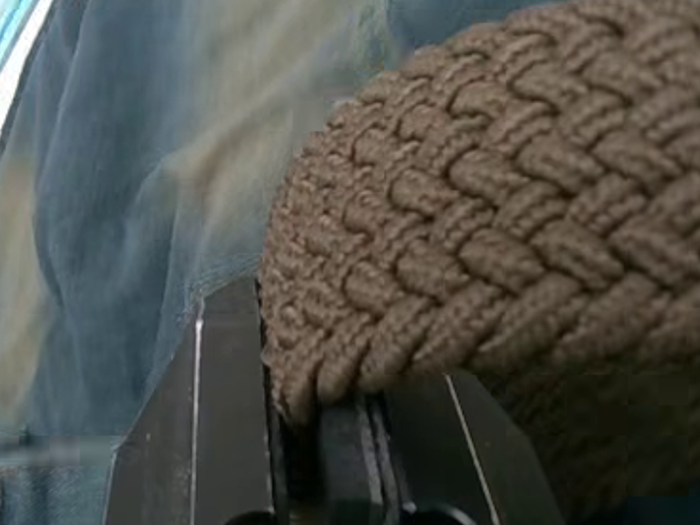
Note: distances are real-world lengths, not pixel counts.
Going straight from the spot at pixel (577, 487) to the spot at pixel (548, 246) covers 0.048 metres.
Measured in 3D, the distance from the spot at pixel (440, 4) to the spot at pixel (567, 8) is 0.102 metres.
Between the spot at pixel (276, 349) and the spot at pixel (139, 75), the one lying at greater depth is the spot at pixel (139, 75).
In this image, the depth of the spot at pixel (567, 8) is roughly 0.070 metres.
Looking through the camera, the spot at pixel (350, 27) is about 0.199 metres away.
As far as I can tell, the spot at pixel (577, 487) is 0.096 metres from the camera.
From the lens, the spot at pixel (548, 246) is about 0.061 metres away.
